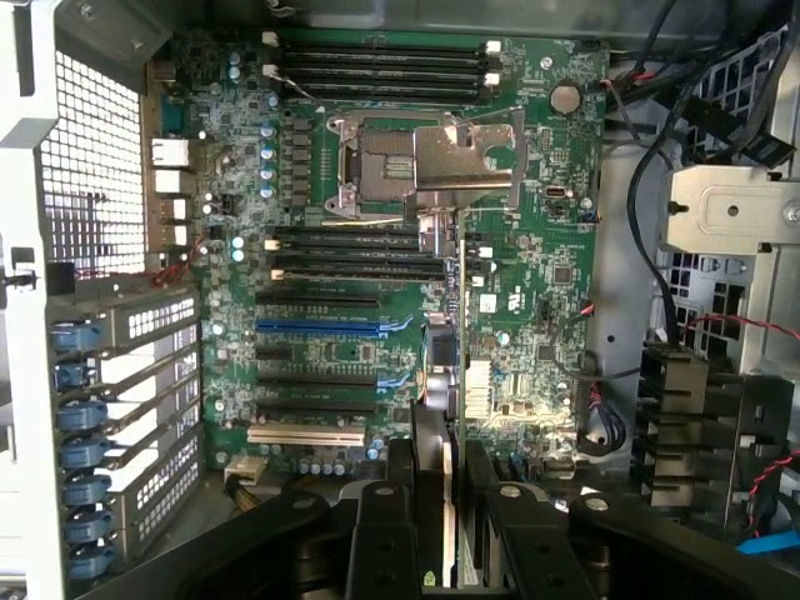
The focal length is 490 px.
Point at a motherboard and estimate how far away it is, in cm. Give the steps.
Location: (393, 205)
Edges: (189, 247), (591, 262)
Size in the image = sqrt((591 - 189)**2 + (262 - 247)**2) = 402 px
Physical size ~ 28.4 cm
Distance = focal length * physical size / size in the image = 490 * 28.4 / 402 = 34.6 cm
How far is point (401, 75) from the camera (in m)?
0.333
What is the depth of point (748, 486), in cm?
28.6
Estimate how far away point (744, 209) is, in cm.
26.3
